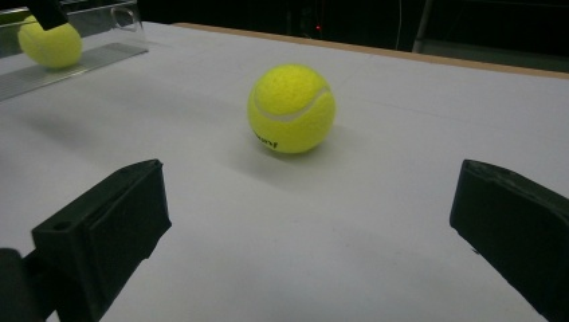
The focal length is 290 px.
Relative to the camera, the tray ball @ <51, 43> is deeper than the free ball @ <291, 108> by 15.4 centimeters.
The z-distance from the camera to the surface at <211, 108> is 30.2 centimeters.
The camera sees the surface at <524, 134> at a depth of 25.6 centimeters.
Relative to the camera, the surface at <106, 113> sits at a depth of 29.6 centimeters.
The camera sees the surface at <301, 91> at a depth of 19.3 centimeters.
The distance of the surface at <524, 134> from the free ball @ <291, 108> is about 21.7 centimeters.
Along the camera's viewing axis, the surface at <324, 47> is 47.2 centimeters out.
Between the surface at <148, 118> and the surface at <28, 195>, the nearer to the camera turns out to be the surface at <28, 195>.
